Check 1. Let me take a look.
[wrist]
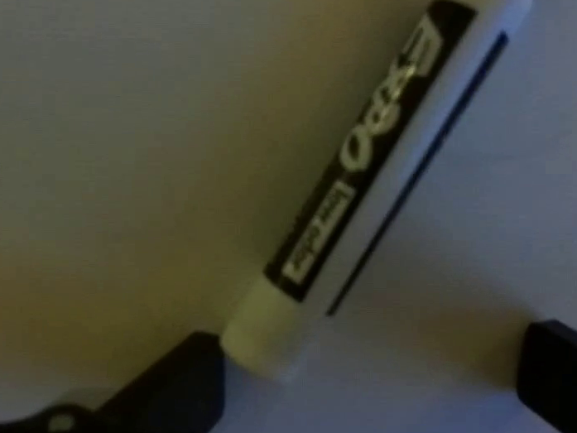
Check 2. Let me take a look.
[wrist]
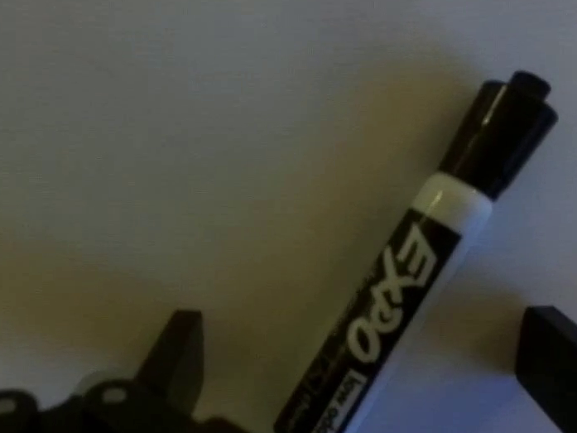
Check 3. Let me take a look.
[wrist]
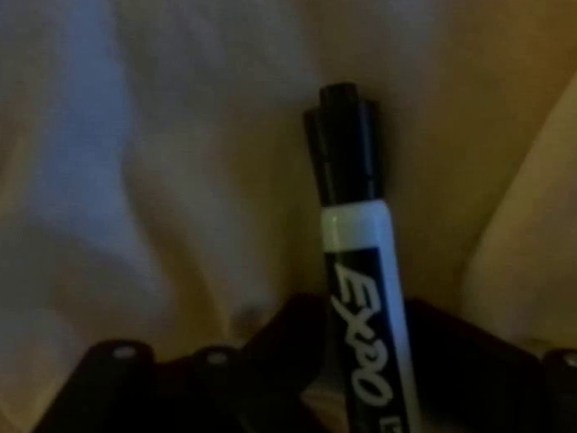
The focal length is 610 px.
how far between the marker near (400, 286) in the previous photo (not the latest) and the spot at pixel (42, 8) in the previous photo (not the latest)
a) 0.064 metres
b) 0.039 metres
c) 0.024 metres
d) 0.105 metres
d

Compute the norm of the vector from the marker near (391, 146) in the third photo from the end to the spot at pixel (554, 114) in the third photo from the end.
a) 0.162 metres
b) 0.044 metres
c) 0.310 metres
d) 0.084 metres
b

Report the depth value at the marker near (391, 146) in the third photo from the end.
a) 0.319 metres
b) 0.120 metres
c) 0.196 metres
b

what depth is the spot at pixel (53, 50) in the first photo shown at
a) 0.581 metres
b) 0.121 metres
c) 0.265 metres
b

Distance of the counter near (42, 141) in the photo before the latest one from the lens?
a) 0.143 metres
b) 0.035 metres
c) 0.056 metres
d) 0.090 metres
a

